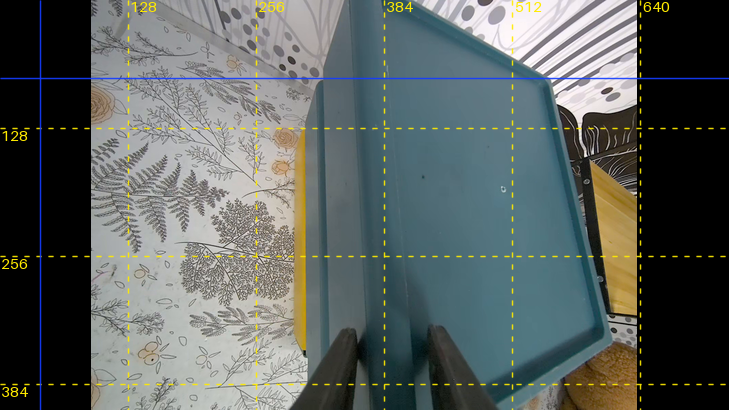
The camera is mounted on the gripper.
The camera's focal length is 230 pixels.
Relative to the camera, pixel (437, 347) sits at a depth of 7.6 centimeters.
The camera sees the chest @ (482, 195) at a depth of 13.2 centimeters.
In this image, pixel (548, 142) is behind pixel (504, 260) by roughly 4.8 centimeters.
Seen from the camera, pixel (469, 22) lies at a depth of 24.4 centimeters.
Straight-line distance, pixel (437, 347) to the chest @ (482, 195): 8.9 centimeters.
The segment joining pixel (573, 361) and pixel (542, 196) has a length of 10.2 centimeters.
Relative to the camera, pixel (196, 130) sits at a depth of 27.5 centimeters.
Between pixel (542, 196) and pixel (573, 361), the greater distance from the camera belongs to pixel (542, 196).
